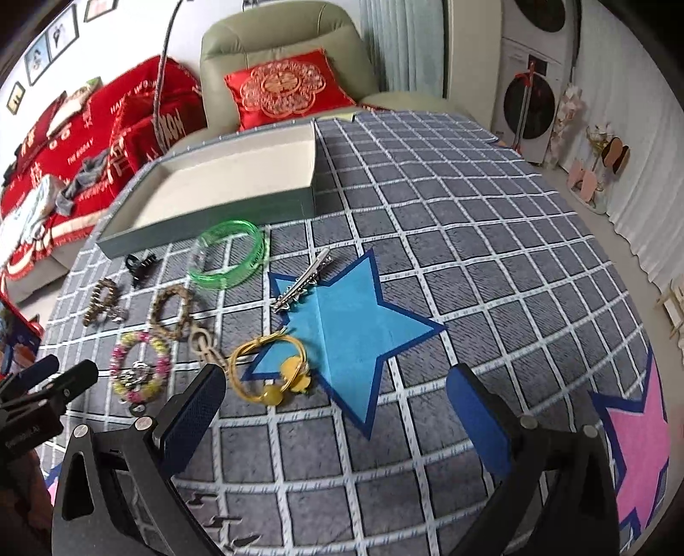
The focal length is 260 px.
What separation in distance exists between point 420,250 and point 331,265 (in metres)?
0.07

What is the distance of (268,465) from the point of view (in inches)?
4.91

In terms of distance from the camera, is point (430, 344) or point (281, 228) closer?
point (430, 344)

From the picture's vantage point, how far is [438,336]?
0.16m

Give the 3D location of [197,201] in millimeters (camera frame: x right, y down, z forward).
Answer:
(-175, -115, 288)

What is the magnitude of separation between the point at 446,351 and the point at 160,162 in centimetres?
50.3

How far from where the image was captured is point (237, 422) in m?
0.14

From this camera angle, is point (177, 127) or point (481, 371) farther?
point (177, 127)

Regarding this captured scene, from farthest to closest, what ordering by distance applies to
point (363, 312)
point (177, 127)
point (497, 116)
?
point (497, 116)
point (177, 127)
point (363, 312)

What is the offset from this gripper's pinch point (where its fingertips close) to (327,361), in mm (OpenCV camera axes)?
(-6, 7, 32)

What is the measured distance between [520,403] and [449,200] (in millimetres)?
206

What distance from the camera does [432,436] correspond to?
127 millimetres

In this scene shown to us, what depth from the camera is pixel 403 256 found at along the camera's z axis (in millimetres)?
206

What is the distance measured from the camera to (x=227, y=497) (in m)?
0.11

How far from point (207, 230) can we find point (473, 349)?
251 millimetres

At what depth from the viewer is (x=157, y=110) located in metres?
0.55

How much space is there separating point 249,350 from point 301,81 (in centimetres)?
95.6

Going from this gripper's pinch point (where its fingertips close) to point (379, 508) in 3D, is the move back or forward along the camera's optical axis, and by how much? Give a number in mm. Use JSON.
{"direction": "back", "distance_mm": 24}

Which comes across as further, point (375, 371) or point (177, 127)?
point (177, 127)

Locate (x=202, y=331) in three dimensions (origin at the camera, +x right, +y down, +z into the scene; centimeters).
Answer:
(-9.6, 2.9, 17.4)

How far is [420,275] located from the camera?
7.63 inches

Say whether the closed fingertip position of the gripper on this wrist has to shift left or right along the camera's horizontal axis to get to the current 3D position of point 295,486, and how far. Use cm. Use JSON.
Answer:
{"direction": "left", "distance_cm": 2.3}

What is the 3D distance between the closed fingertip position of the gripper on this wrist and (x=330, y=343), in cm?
4.0

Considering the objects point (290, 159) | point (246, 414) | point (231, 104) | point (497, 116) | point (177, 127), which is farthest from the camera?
point (497, 116)

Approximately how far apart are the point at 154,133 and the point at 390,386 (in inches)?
43.77

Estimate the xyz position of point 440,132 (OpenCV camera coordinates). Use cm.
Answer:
(18.2, -27.3, 36.6)

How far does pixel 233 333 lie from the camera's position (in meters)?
0.18
